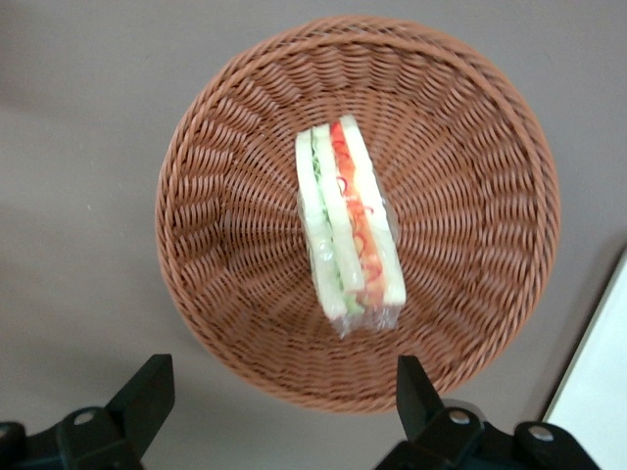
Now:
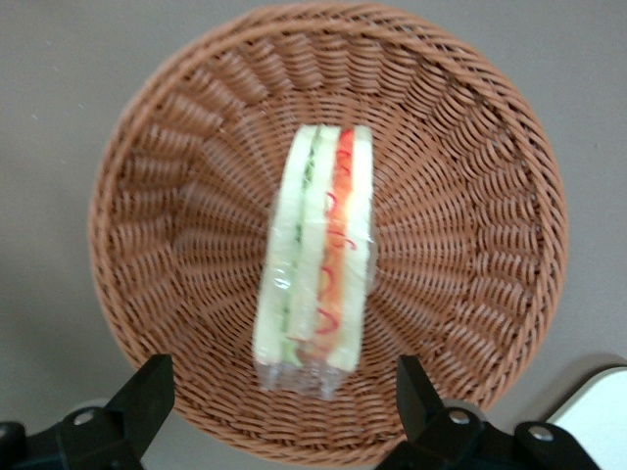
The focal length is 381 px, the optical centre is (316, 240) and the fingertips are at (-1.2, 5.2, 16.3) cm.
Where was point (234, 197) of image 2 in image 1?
[264, 211]
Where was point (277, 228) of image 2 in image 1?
[308, 218]
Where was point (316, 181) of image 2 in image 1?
[325, 172]
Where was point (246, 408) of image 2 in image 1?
[335, 379]
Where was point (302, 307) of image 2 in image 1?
[350, 267]
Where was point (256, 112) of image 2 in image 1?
[257, 137]
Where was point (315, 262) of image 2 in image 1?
[347, 232]
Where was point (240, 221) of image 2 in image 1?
[276, 229]
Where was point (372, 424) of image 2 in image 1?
[443, 357]
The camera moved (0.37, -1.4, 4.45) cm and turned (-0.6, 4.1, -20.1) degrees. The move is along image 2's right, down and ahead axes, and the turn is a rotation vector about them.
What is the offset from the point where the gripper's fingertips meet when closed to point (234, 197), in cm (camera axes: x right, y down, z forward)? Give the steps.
Match in image 1: (264, 211)
Lens distortion: small
With the camera's turn undone = (264, 211) rotated by (0.6, -4.1, 20.1) degrees = (250, 186)
Parallax in x = 250 − 234 = 16 px
Pixels from centre = 250 − 316 = -66 px
Depth = (focal length × move right − pixels from centre × move ahead) ÷ parallax = (381 × 0.37 − (-66) × 4.45) ÷ 16 = (140.97 − (-293.7)) ÷ 16 = 434.67 ÷ 16 = 27.2 cm
Right of the camera = (x − centre x) × depth ÷ focal length = (234 − 316) × 27.2 ÷ 381 = -5.9 cm
Down from the camera = (y − centre y) × depth ÷ focal length = (197 − 240) × 27.2 ÷ 381 = -3.1 cm
Offset = (right, down, depth) − fingertips = (-5.9, -3.1, 27.2) − (-1.2, 5.2, 16.3) = (-4.7, -8.3, 10.9) cm
Between the fingers? no
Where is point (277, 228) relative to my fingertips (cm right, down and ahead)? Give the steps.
Match in image 1: (308, 218)
Lens distortion: small
With the camera's turn undone = (308, 218) rotated by (0.6, -4.1, 20.1) degrees = (290, 208)
Parallax in y = 208 − 228 = -20 px
Pixels from centre = 208 − 240 = -32 px
Depth = (focal length × move down − pixels from centre × move ahead) ÷ parallax = (381 × (-1.4) − (-32) × 4.45) ÷ (-20) = (-533.4 − (-142.4)) ÷ (-20) = -391 ÷ (-20) = 19.6 cm
Right of the camera = (x − centre x) × depth ÷ focal length = (277 − 316) × 19.6 ÷ 381 = -2.0 cm
Down from the camera = (y − centre y) × depth ÷ focal length = (228 − 240) × 19.6 ÷ 381 = -0.6 cm
Offset = (right, down, depth) − fingertips = (-2.0, -0.6, 19.6) − (-1.2, 5.2, 16.3) = (-0.8, -5.8, 3.3) cm
Between the fingers? no
